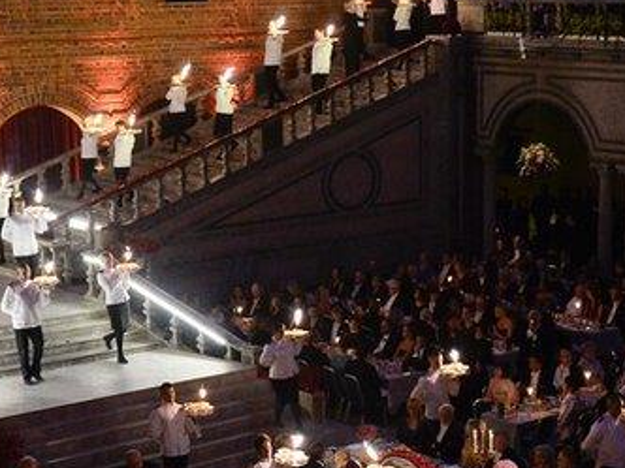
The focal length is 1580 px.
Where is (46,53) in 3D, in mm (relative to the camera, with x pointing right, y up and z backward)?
(-4731, 3208, -28650)

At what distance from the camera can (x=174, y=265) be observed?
25.7 metres

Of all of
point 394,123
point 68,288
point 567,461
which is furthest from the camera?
point 394,123

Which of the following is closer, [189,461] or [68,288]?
[189,461]

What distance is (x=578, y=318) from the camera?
23085mm

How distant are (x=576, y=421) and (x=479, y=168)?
12.3 metres

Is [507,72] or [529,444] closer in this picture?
[529,444]

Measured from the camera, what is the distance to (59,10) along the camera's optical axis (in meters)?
28.6

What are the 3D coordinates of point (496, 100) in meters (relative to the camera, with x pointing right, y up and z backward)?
(3.35, 2.43, -28.74)

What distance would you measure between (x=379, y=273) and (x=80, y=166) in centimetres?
580

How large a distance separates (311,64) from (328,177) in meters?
3.47

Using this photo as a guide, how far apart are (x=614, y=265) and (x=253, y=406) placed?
9.22 m

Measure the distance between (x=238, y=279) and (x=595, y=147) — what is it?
6637 millimetres

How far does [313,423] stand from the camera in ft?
69.3

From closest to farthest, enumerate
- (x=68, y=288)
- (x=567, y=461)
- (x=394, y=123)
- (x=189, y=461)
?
(x=567, y=461) < (x=189, y=461) < (x=68, y=288) < (x=394, y=123)

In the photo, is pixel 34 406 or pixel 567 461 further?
pixel 34 406

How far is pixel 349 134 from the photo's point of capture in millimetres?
27582

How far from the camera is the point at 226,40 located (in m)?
30.4

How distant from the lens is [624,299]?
2309 cm

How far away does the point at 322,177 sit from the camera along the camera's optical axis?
1076 inches

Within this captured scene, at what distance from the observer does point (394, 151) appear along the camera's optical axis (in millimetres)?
28429

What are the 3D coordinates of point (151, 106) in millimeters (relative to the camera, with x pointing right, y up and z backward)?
(-2995, 2383, -29885)

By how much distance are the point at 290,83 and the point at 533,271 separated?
6698 millimetres
